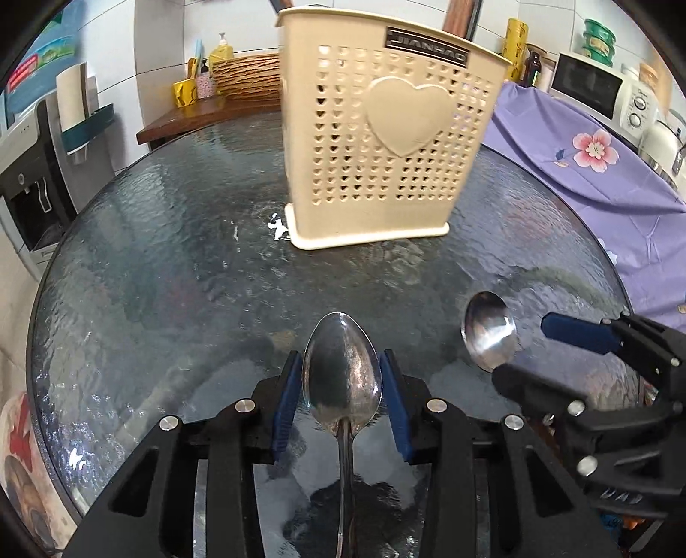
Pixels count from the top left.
(1) depth from camera for the cream plastic utensil holder seen at (386,142)
A: 132mm
B: 82mm
C: 31mm
D: 51mm
Solution: A: 132mm
(2) In this picture, how far from the camera is pixel (182,240)?
A: 186mm
B: 82mm
C: 281mm
D: 124mm
Solution: A: 186mm
(3) I need to know: is pixel (271,264) nearer the camera than the all-metal spoon seen at (342,369) is?
A: Yes
B: No
Solution: B: No
